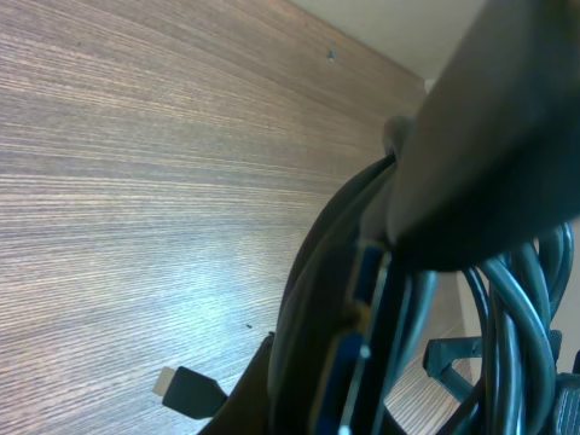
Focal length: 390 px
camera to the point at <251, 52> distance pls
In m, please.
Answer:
0.424 meters
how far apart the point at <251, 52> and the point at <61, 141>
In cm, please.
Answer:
22.9 centimeters
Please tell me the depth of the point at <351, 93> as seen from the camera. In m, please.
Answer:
0.569 meters
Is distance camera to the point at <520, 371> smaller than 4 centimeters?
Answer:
Nope
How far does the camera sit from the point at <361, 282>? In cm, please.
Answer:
6.5 centimeters
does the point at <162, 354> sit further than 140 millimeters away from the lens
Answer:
Yep
